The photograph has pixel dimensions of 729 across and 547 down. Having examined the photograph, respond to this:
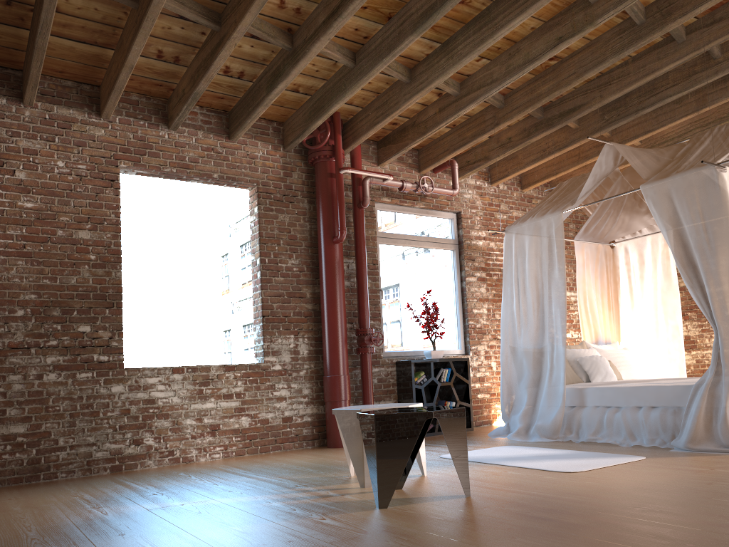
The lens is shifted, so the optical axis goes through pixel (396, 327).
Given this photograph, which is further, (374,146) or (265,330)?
(374,146)

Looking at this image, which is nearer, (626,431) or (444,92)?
(626,431)

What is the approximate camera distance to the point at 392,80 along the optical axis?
5.87 metres

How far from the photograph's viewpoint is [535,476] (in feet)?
13.0

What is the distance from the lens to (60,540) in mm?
2945

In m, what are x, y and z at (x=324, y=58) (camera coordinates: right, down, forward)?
(-0.62, -2.32, 5.41)

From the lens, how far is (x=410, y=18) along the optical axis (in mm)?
4719

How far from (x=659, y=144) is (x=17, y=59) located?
263 inches

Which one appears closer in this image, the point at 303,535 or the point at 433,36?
the point at 303,535

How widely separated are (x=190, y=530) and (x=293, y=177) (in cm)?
439

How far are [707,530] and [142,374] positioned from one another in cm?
463

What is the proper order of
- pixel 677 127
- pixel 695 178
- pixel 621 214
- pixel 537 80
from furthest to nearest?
pixel 677 127
pixel 621 214
pixel 537 80
pixel 695 178

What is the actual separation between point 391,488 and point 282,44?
11.9 ft

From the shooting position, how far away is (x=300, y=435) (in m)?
6.34

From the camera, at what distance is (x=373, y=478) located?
10.9 ft

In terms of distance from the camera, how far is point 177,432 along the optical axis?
5655 mm

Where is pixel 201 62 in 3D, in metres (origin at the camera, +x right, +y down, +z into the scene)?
(-1.58, -2.14, 5.07)

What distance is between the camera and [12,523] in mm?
3411

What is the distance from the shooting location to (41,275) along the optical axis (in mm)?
5158

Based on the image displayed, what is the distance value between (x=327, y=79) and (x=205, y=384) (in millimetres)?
3022

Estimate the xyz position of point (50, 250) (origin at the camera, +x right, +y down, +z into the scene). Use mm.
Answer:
(-2869, -642, 5208)

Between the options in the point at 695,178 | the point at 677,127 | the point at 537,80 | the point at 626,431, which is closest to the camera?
the point at 695,178

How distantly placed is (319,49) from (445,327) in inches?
149
